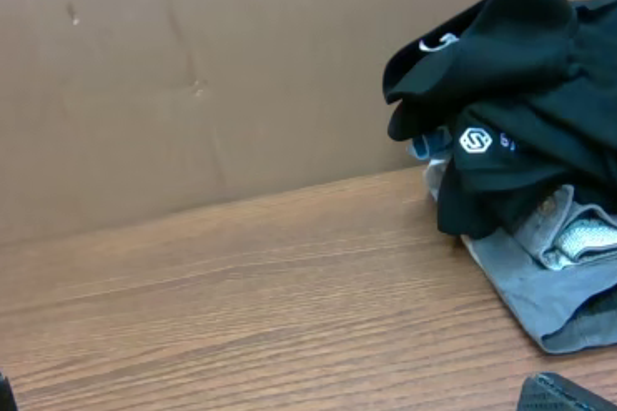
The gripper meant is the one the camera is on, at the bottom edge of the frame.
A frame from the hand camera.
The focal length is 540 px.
Operator: If I wanted my jaws lined up with the dark cloth near (589, 87), how far would I slide sideways? A rough figure will do. Use a full sentence.
Robot: Laterally, the dark cloth near (589, 87) lies away from the gripper tips by 8 inches to the right.
Operator: Along the line the hand is pointing, how far ahead of the fingertips does the dark cloth near (589, 87) lie? A rough figure will do. Use a full sentence.
Robot: Along the tool axis, the dark cloth near (589, 87) sits beyond the tool tip by 11 inches.
Operator: Estimate the left/right move needed to align the gripper with the grey garment near (604, 303). A rough figure will do. Use a full sentence.
Robot: The lateral offset of the grey garment near (604, 303) from the gripper fingertips is 8 inches to the right.
Operator: how far is the grey garment near (604, 303) in front of gripper along the direction its pointing
A rough figure will do. Use a full sentence.
Robot: The grey garment near (604, 303) lies ahead of the gripper tips, along the gripper axis, by 8 inches.
